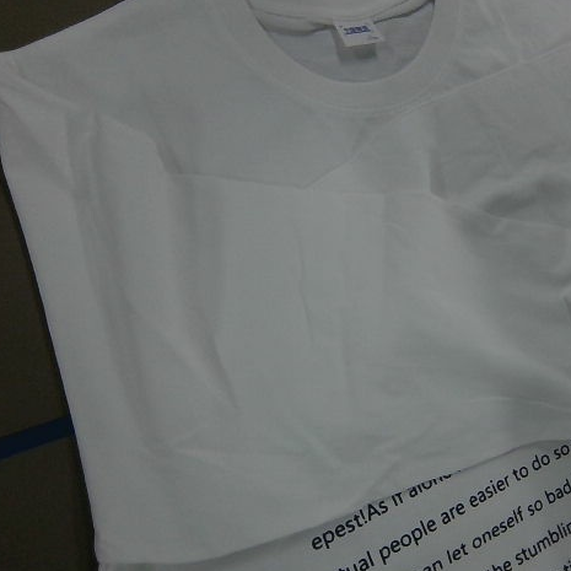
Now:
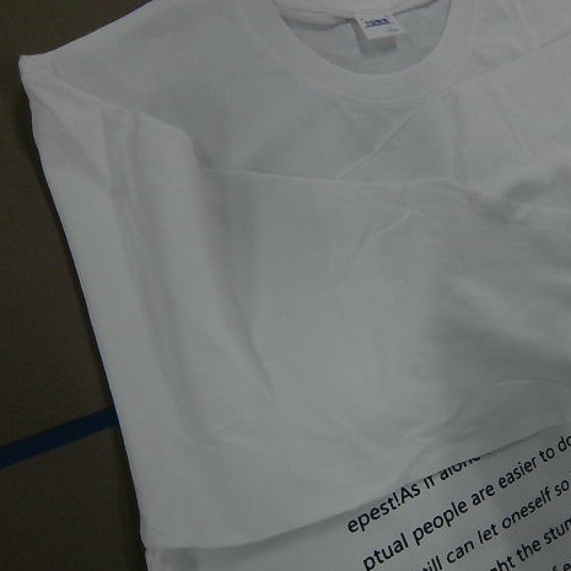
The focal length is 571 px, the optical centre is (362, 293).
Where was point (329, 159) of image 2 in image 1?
[304, 166]
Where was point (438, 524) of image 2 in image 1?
[406, 543]
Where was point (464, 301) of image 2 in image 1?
[438, 314]
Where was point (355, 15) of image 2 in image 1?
[334, 22]
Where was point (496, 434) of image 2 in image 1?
[468, 451]
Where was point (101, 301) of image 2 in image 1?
[59, 306]
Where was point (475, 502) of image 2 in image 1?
[445, 521]
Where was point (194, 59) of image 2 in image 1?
[167, 62]
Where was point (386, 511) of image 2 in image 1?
[351, 528]
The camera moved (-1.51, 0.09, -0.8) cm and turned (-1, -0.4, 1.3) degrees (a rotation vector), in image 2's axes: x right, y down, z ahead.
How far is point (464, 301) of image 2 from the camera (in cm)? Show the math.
Same point in image 1: (438, 314)
Lens distortion: small
Corrected for the turn = (438, 314) rotated by (1, 0.4, -1.3) degrees = (442, 302)
Parallax in x = 442 − 464 = -22 px
Pixels from centre = 442 − 362 = 80 px
Depth = (focal length × move right − pixels from centre × move ahead) / parallax = (571 × (-1.51) − 80 × (-0.8)) / (-22) = (-862.21 − (-64)) / (-22) = -798.21 / (-22) = 36.3 cm
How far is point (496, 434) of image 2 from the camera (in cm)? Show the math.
Same point in image 1: (468, 451)
Lens distortion: small
Corrected for the turn = (468, 451) rotated by (1, 0.4, -1.3) degrees = (475, 438)
Parallax in x = 475 − 496 = -21 px
Pixels from centre = 475 − 362 = 113 px
Depth = (focal length × move right − pixels from centre × move ahead) / parallax = (571 × (-1.51) − 113 × (-0.8)) / (-21) = (-862.21 − (-90.4)) / (-21) = -771.81 / (-21) = 36.8 cm
